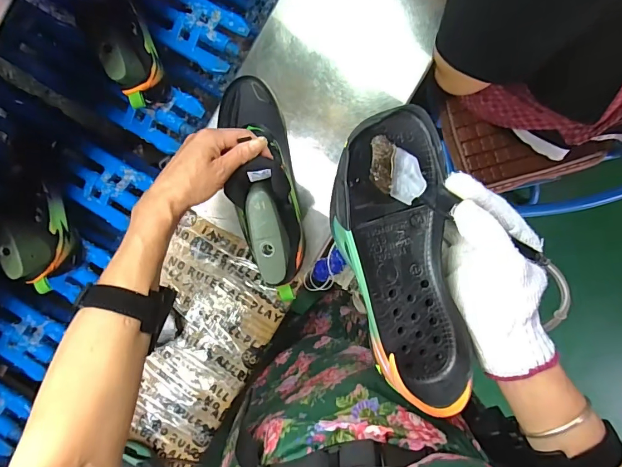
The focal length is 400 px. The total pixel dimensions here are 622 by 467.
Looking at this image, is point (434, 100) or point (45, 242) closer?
point (45, 242)

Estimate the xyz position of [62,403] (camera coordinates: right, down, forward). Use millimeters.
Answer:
(-177, 121, 287)

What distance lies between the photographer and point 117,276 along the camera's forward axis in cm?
33.7

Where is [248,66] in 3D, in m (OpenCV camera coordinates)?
(-0.090, -0.241, 0.580)

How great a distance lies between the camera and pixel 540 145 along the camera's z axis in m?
0.66

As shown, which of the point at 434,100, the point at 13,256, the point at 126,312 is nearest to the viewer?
the point at 126,312

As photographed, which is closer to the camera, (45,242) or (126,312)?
(126,312)

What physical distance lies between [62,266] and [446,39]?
0.62 metres

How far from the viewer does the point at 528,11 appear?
0.44 m

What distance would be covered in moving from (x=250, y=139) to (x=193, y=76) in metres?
0.45

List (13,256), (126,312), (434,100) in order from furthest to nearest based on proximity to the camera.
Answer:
(434,100), (13,256), (126,312)

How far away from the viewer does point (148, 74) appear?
54.9 centimetres

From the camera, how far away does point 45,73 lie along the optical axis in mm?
640

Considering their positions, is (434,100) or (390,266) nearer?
(390,266)

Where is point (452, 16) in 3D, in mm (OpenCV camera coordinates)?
(181, -276, 514)

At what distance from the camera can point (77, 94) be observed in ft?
2.15

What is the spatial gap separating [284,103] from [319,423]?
426mm

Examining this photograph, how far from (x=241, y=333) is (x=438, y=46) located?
49.0cm

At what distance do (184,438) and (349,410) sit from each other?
354 mm

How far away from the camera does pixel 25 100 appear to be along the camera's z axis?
0.64 m

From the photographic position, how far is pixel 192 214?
588mm

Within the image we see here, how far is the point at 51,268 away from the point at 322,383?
407 mm

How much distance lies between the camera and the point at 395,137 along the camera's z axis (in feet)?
1.09
